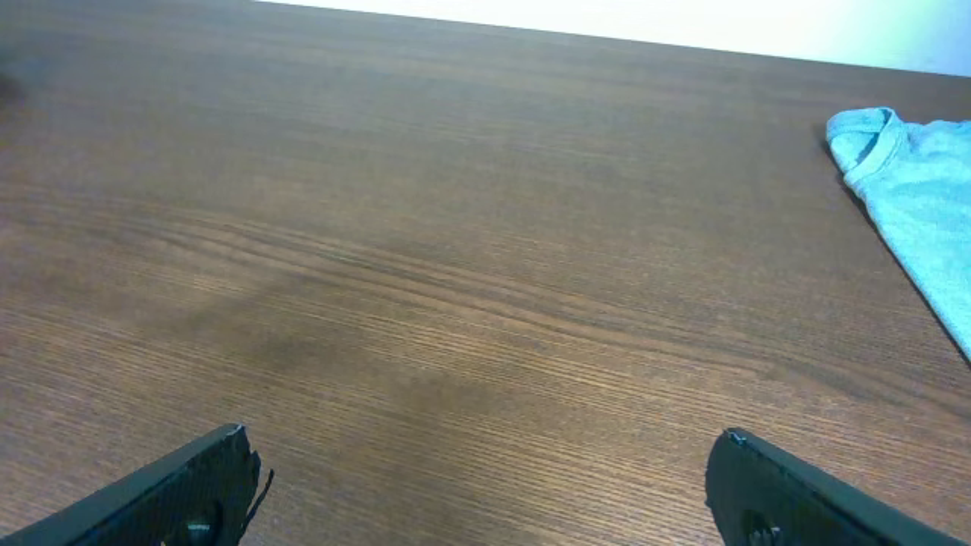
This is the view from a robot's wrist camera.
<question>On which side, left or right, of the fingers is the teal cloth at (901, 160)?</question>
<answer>right</answer>
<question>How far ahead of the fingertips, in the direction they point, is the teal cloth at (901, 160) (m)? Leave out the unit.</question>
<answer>0.305</answer>
